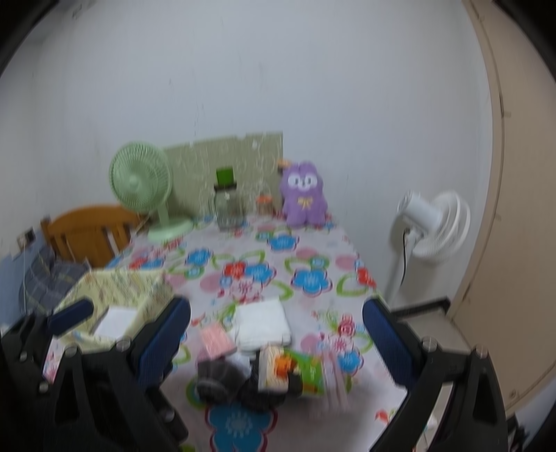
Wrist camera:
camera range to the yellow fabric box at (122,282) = 0.309 meters
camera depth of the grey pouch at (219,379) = 0.204 meters
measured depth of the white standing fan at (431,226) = 0.595 meters
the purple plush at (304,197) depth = 0.629 meters
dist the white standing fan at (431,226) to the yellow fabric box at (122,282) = 0.869 meters
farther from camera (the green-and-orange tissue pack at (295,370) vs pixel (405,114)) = pixel (405,114)
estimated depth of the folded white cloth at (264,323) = 0.260 meters
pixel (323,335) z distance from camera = 0.293 meters
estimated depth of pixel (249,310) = 0.286 meters
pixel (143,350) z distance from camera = 0.064 meters
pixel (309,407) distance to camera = 0.192 meters
